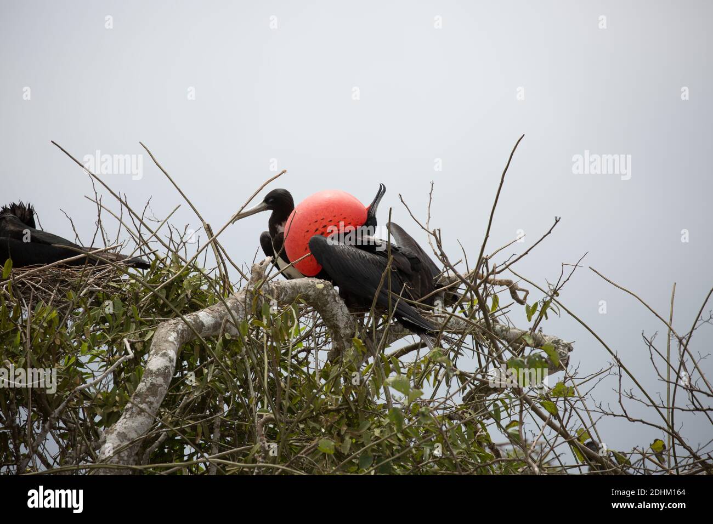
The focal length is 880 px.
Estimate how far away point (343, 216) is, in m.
3.144
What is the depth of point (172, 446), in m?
2.625
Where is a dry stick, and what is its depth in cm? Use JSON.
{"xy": [142, 222], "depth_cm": 233.6}
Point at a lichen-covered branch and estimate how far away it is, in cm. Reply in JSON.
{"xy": [210, 327], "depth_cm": 247.6}
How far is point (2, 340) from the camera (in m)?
2.623
